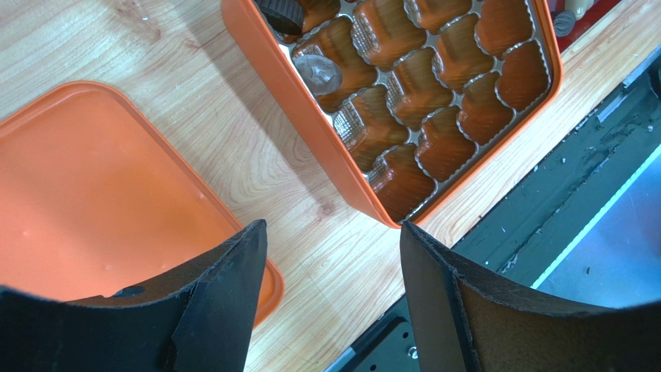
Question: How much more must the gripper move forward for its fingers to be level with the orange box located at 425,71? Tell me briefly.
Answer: Something like 128 millimeters.

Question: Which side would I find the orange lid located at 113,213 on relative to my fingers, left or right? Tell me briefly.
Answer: Left, no doubt.

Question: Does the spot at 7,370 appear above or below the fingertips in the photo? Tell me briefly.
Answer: The spot at 7,370 appears below the fingertips in the photo.

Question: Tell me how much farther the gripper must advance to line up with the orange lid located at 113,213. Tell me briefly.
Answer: 33 millimeters in the pointing direction.

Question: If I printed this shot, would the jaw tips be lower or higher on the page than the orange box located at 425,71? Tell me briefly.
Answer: The jaw tips are lower in the shot.

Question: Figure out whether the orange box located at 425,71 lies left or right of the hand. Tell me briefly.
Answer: right

